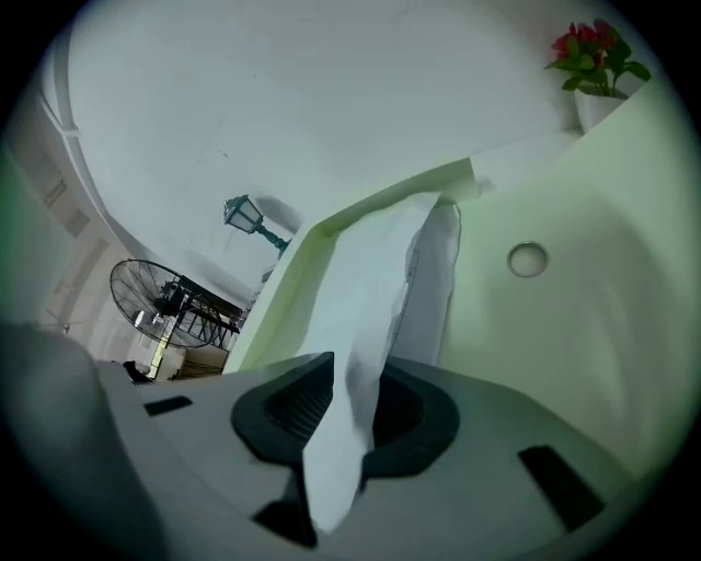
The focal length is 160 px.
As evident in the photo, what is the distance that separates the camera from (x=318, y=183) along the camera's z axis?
0.272 metres

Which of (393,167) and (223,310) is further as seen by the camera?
(223,310)

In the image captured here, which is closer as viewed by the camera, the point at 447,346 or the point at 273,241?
the point at 447,346

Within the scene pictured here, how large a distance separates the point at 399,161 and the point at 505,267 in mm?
207

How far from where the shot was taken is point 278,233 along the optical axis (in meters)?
0.409

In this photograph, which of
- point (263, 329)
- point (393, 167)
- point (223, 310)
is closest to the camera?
point (263, 329)

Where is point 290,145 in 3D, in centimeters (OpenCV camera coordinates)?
(-9.8, -21.3, 22.0)

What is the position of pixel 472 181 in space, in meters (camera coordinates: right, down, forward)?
(0.113, -0.088, 0.121)

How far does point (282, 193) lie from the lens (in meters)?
0.304

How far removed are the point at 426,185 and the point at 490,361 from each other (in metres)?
0.145

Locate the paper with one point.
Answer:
[378, 292]

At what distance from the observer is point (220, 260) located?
2.087 ft

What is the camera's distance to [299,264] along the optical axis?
0.633 feet

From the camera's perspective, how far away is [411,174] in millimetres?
128

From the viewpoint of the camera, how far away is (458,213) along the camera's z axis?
0.447 ft

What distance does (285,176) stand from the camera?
0.891 feet

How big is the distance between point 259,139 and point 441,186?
29.7 centimetres

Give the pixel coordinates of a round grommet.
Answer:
[527, 259]

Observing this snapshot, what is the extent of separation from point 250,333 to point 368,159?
11.15 inches
